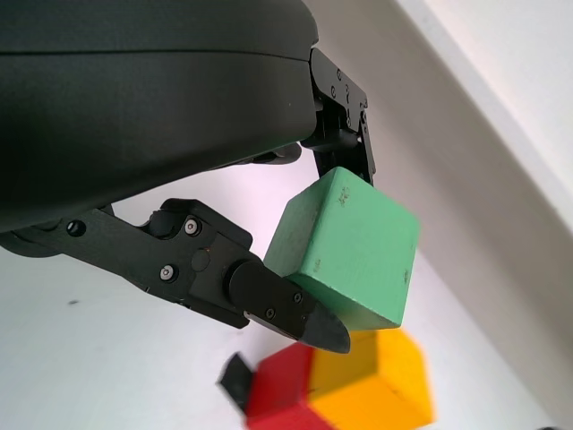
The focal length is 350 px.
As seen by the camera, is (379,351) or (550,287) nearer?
(379,351)

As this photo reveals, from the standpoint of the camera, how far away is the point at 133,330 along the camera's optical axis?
188 mm

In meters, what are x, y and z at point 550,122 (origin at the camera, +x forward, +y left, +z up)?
(0.527, -0.401, 0.136)

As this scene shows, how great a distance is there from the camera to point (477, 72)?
511 millimetres

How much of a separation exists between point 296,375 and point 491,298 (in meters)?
0.61

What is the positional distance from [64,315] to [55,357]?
1.9 cm

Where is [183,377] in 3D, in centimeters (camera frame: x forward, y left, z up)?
(19.4, 5.7, -9.2)

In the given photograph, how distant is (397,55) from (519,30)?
0.17m

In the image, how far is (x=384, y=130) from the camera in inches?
22.92

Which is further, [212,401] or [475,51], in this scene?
[475,51]

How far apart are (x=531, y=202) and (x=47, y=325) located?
0.66 metres

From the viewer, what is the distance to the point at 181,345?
204 mm

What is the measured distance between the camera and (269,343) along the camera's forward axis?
0.26 meters

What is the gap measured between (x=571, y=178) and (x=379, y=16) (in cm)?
39.3

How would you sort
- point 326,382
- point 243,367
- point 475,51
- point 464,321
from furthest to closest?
1. point 464,321
2. point 475,51
3. point 243,367
4. point 326,382

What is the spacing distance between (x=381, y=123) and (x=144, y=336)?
0.50 meters

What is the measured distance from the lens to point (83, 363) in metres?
0.16

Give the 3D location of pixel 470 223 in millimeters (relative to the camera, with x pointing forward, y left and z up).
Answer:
(615, -325, -21)

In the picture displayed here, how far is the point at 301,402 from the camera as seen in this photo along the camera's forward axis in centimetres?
18.3

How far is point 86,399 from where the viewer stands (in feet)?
0.51

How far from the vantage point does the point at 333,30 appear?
21.02 inches

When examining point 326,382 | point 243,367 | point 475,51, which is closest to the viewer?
point 326,382

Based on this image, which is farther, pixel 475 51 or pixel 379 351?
pixel 475 51
